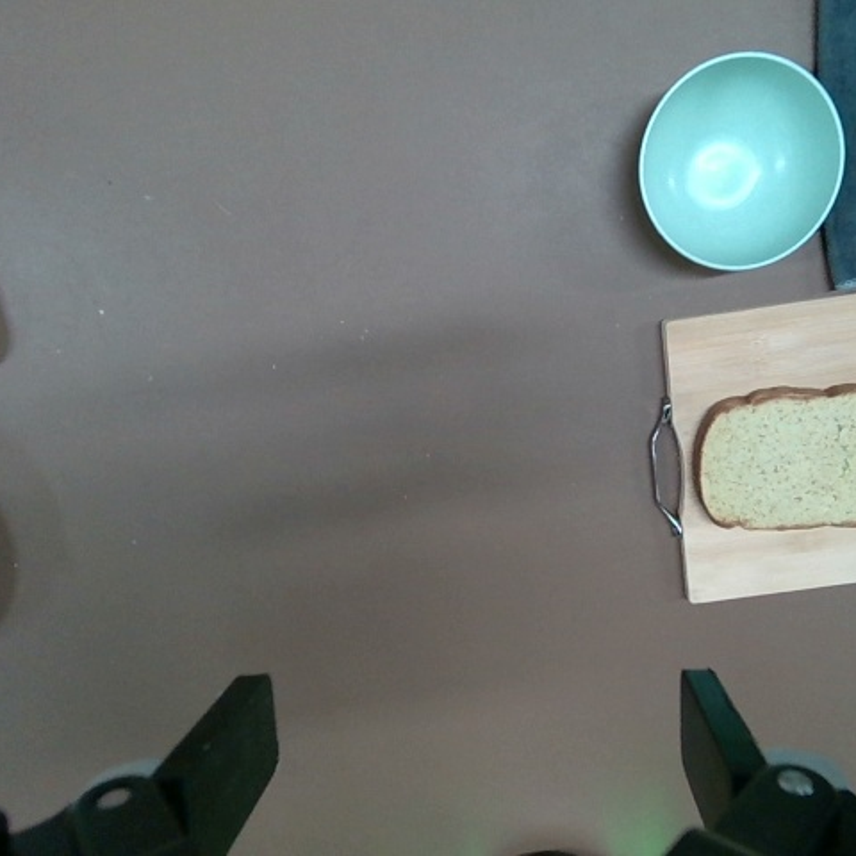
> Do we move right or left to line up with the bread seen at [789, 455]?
right
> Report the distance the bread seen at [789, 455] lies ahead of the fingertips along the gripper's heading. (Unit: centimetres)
37.3
